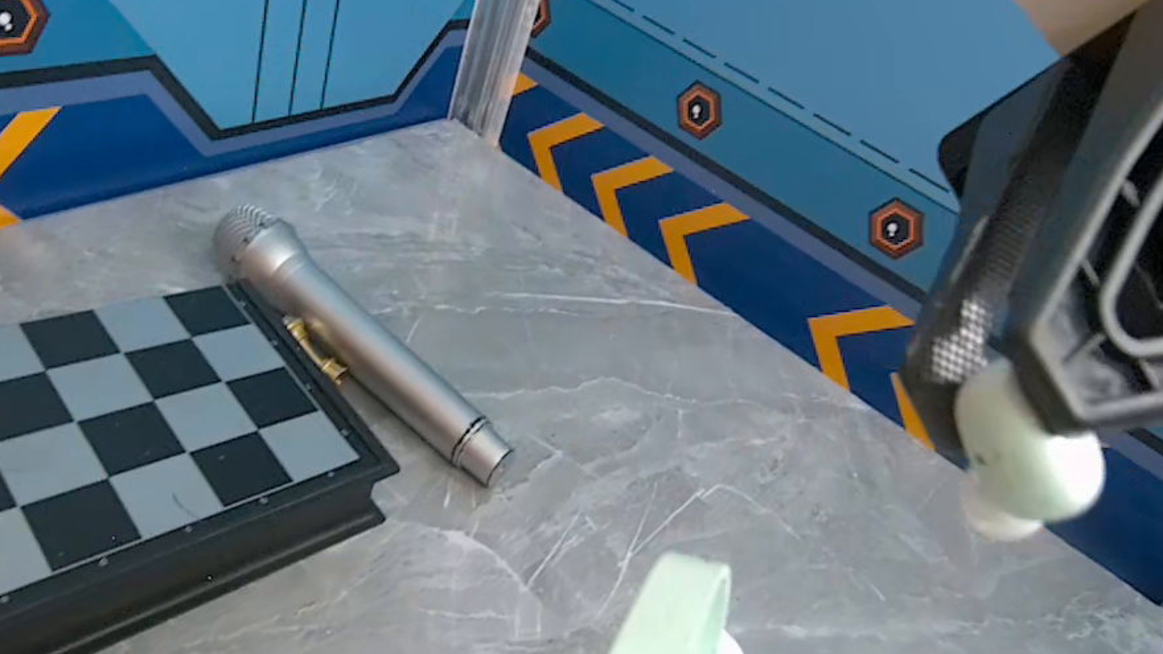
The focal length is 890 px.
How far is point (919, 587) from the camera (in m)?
0.570
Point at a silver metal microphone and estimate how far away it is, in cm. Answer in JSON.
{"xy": [354, 342], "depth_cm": 52.7}
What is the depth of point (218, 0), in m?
0.621
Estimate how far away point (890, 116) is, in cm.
71.1
